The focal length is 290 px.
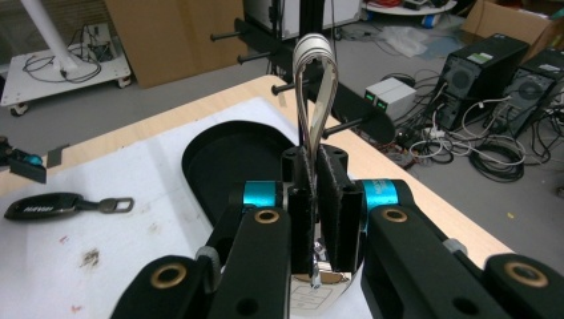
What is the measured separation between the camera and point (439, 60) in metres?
1.966

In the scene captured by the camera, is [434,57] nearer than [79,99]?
No

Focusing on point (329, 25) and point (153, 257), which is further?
point (329, 25)

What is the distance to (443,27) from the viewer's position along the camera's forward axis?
7.742 feet

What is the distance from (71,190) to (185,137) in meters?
0.177

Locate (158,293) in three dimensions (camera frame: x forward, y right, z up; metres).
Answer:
(0.049, -0.021, -0.023)

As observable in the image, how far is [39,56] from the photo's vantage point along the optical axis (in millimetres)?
1949

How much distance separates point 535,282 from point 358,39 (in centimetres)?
244.4

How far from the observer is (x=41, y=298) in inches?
11.97

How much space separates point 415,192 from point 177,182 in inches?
13.44

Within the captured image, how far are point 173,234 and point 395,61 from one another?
200.1 cm

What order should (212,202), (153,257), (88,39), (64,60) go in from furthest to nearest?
(88,39)
(64,60)
(212,202)
(153,257)

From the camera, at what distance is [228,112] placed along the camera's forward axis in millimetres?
531

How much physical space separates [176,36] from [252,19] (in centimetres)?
77.3

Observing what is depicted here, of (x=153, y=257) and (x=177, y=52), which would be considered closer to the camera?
(x=153, y=257)

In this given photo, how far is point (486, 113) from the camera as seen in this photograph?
1.388 meters

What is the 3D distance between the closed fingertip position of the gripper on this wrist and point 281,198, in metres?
0.027

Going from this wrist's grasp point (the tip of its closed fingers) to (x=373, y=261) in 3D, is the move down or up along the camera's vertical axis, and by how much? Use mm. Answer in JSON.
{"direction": "down", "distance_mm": 19}

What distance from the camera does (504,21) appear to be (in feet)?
6.188

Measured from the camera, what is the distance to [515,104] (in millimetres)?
1285

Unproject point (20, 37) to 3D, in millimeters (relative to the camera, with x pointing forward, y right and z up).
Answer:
(1924, -1744, 811)

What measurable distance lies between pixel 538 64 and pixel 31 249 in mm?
1740

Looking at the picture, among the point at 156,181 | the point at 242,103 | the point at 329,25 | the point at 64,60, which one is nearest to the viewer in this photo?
the point at 156,181

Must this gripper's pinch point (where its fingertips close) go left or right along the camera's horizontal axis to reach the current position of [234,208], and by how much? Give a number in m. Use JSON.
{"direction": "left", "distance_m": 0.023}

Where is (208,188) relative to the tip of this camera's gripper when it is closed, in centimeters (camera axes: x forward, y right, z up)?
(29.0, -11.1, -3.4)

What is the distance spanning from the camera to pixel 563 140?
1.381 metres

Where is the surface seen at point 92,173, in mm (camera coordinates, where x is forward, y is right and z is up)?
(431, -284, -22)
